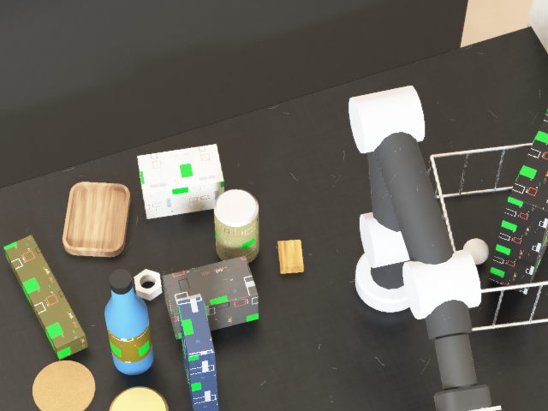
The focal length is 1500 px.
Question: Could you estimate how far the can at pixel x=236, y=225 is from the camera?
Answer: 219 centimetres

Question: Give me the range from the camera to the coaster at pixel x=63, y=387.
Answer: 218 centimetres

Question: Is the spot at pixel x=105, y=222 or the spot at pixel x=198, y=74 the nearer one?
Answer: The spot at pixel x=105, y=222

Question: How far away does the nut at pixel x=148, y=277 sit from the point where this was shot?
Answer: 227 centimetres

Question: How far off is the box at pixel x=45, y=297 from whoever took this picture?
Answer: 222 centimetres

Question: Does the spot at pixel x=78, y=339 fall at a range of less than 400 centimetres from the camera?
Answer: Yes

